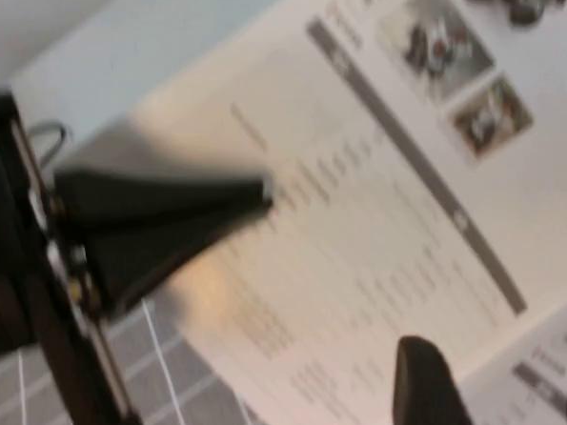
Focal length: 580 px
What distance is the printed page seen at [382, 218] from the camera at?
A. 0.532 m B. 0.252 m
B
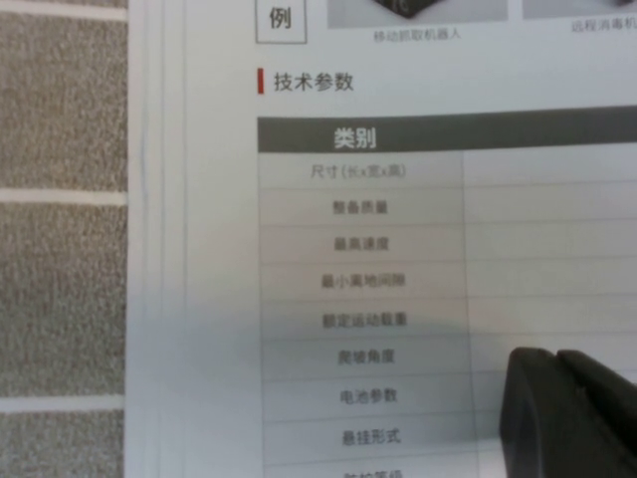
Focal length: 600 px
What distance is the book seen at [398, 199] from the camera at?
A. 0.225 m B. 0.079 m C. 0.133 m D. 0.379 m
C
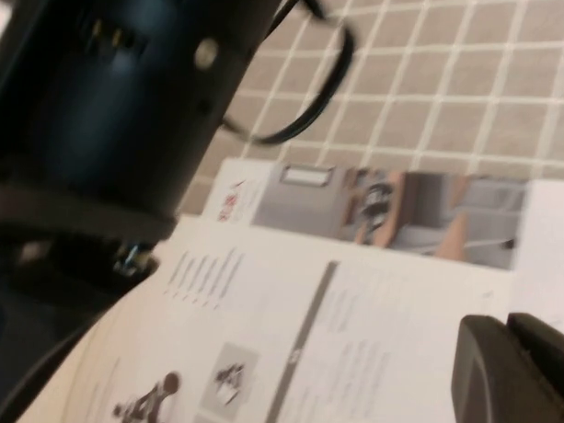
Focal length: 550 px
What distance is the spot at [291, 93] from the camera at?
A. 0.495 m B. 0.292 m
A
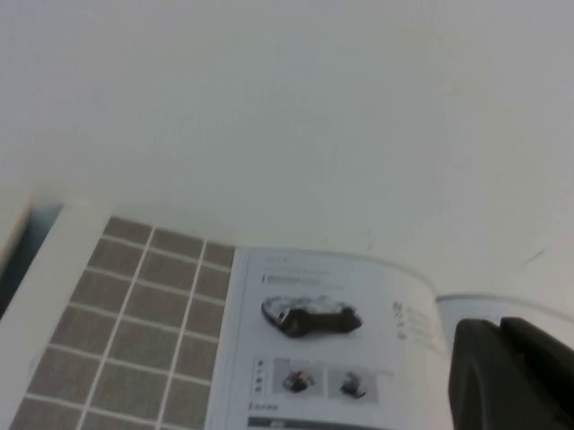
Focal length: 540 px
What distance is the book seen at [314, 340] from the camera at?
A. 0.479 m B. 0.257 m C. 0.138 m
A
